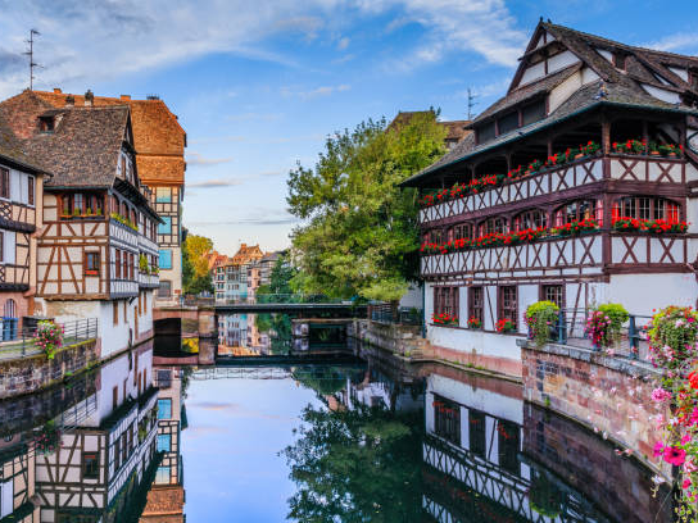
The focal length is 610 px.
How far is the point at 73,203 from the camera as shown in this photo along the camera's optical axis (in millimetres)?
24642

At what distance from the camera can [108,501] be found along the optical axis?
10.6 meters

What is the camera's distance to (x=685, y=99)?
20.3 m

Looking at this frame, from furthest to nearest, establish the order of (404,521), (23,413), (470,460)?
1. (23,413)
2. (470,460)
3. (404,521)

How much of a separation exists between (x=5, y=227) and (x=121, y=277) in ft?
20.1

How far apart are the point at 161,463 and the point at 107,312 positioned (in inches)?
551

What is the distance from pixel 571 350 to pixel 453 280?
11.0 meters

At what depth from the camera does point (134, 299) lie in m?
31.4

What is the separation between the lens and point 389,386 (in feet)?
72.8

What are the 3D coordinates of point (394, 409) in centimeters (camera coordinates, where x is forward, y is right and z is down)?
(1828, 137, 445)

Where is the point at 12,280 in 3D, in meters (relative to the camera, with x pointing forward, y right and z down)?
(21.88, -12.32, 0.68)

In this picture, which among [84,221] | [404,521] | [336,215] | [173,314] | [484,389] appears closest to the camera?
[404,521]

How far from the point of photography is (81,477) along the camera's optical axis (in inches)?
458

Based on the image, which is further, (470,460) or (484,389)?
(484,389)

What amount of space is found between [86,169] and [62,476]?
53.6 ft

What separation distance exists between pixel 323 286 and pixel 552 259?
14.7 metres

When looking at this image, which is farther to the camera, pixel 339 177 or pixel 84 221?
pixel 339 177

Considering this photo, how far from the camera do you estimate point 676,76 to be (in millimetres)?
22754

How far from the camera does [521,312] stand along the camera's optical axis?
2086cm

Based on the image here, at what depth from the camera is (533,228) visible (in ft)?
67.0

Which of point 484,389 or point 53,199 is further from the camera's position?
point 53,199

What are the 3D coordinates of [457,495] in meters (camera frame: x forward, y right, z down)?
(11.05, 1.96, 4.25)

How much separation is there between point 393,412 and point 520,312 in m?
6.08
